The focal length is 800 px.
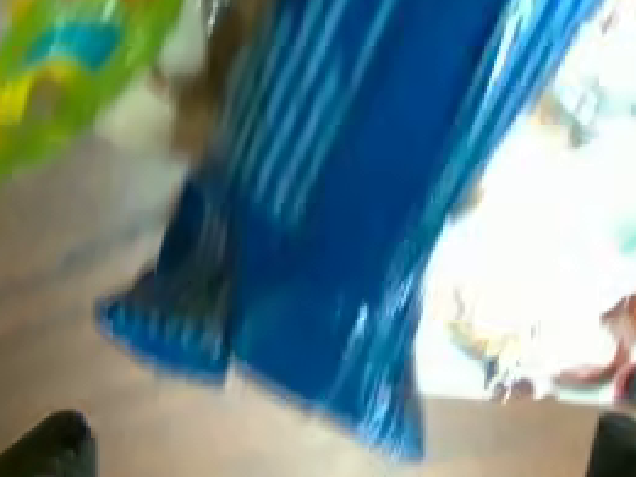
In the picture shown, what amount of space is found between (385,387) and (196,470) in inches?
6.23

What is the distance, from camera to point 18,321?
0.213 m

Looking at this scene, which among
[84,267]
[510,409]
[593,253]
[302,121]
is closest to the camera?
[302,121]

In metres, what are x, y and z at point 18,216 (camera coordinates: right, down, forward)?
(-0.072, -0.005, 0.192)

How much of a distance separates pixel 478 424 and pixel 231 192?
0.578 ft

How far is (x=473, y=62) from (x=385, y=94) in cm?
1.2

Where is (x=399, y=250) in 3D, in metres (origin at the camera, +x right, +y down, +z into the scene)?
(0.011, 0.002, 0.107)

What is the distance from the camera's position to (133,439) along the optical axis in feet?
0.813

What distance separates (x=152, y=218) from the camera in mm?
197

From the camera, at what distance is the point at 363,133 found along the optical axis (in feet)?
0.335

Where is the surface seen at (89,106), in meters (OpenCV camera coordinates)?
(-0.033, -0.019, 0.116)

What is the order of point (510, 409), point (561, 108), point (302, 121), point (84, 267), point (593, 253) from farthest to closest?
1. point (510, 409)
2. point (84, 267)
3. point (593, 253)
4. point (561, 108)
5. point (302, 121)

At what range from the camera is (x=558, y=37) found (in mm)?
94

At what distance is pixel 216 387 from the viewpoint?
0.790 ft

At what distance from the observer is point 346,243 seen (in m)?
0.109

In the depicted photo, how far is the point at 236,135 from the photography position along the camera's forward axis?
11.2cm

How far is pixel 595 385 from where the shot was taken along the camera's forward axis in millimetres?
193

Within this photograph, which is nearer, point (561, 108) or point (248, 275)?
point (248, 275)

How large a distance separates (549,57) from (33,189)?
134 millimetres

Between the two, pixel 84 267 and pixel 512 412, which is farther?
pixel 512 412

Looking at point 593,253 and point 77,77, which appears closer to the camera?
point 77,77

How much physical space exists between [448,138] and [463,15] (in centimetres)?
1.5
